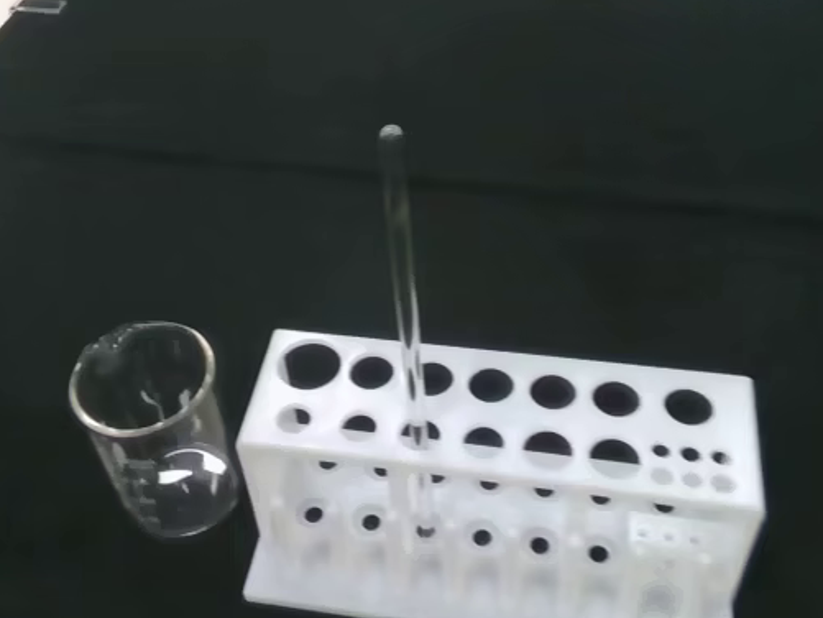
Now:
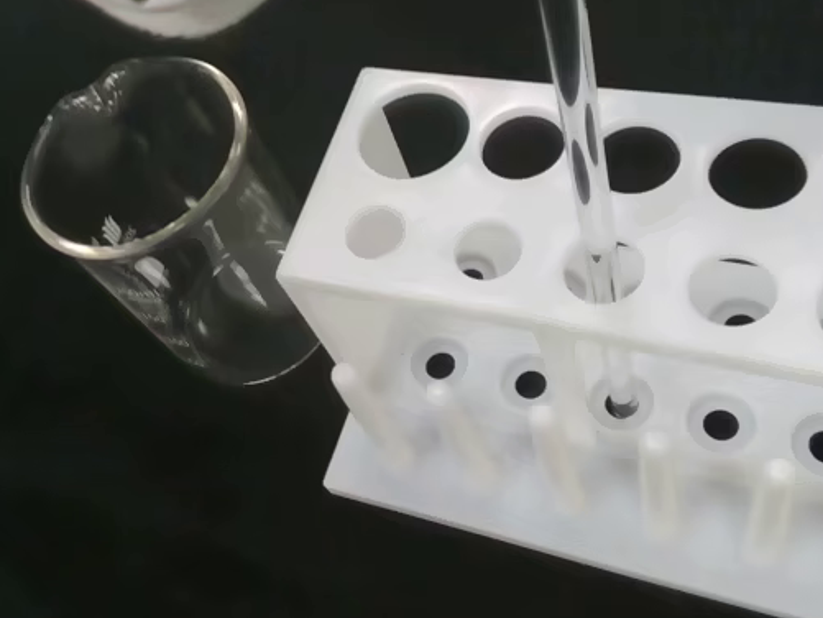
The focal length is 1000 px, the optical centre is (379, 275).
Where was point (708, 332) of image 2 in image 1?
[472, 461]
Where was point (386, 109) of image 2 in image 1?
[289, 353]
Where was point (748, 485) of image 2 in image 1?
[499, 569]
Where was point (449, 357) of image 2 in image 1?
[318, 510]
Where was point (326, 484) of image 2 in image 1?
[244, 593]
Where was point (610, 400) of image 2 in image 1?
[420, 527]
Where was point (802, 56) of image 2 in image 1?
[514, 328]
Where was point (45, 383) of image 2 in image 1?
[29, 546]
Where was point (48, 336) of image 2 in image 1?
[29, 514]
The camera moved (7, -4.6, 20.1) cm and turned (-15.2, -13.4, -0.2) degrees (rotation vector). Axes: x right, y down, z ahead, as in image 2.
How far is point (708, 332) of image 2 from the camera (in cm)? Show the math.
In image 1: (472, 461)
Lens distortion: small
Corrected for the turn = (472, 461) rotated by (15.2, 13.4, 0.2) degrees = (716, 196)
Parallax in y = 196 - 332 = -136 px
Pixels from centre = 196 - 275 = -79 px
Depth = (focal length * move down - pixels from centre * move ahead) / parallax = (1000 * (-4.6) - (-79) * 20.1) / (-136) = (-4600 - (-1587.9)) / (-136) = -3012.1 / (-136) = 22.1 cm
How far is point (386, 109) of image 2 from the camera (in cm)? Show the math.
In image 1: (289, 353)
Lens distortion: small
Corrected for the turn = (289, 353) rotated by (15.2, 13.4, 0.2) degrees = (526, 84)
Parallax in x = 526 - 386 = 140 px
Pixels from centre = 526 - 379 = 147 px
Depth = (focal length * move right - pixels from centre * move ahead) / parallax = (1000 * 7 - 147 * 20.1) / 140 = (7000 - 2954.7) / 140 = 4045.3 / 140 = 28.9 cm
